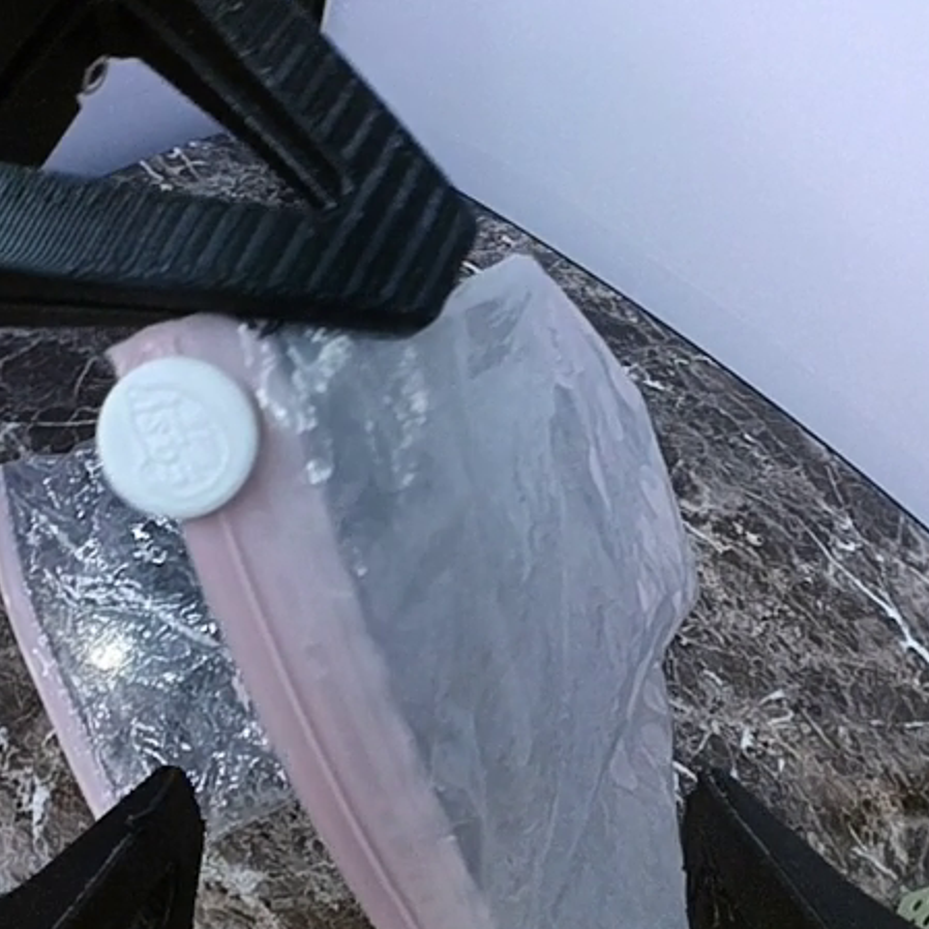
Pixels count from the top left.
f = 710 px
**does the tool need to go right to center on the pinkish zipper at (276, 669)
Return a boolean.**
False

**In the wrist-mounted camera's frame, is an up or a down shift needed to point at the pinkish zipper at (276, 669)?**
Up

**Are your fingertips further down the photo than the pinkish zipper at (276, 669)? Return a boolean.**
True

